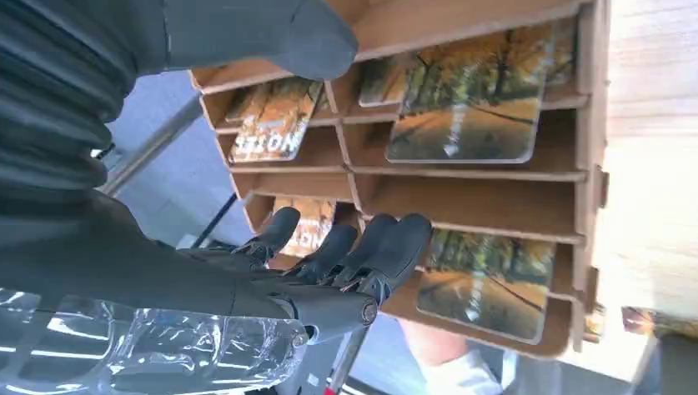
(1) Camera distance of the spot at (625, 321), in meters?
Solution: The camera is 0.350 m from the spot at (625, 321).
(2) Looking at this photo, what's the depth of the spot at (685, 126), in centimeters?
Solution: Approximately 18.9 cm.
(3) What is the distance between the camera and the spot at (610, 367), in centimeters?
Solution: I'd say 43.2 cm.
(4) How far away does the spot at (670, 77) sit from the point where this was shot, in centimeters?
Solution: Roughly 17.5 cm from the viewpoint.
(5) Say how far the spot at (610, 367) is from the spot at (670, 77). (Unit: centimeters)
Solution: Around 40.3 cm.
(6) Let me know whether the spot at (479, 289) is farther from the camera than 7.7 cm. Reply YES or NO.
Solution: YES.
